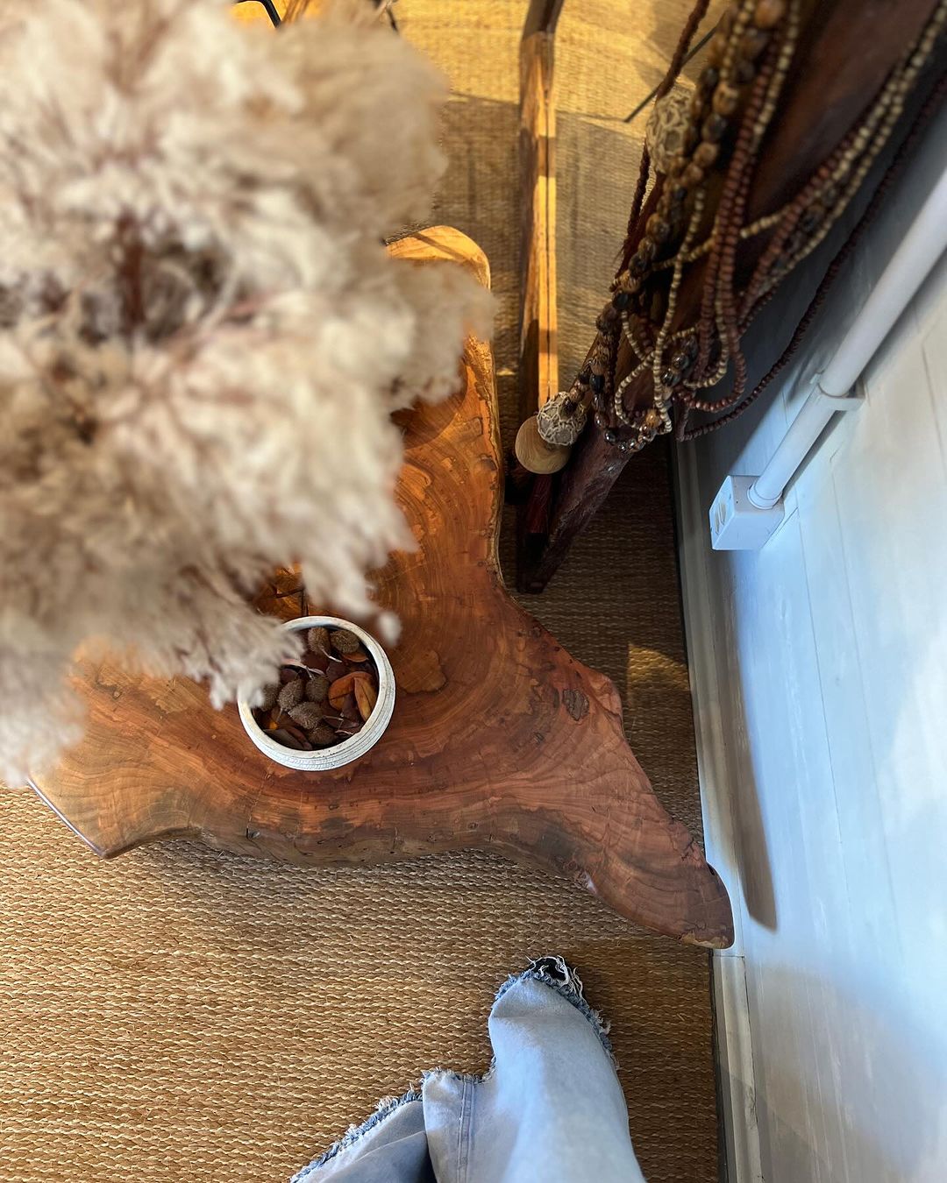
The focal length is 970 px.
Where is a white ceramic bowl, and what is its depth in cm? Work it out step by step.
Pixel: (345, 746)
Edge pixels: (283, 764), (381, 648)
Apparent size = √((381 - 283)² + (764 - 648)²) = 152 px
Actual size ≈ 12.5 cm
Distance from the camera = focal length × actual size / apparent size = 970 × 12.5 / 152 = 79.8 cm
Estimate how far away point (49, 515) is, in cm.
51.9
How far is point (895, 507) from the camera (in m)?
0.74
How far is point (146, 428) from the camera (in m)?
0.50
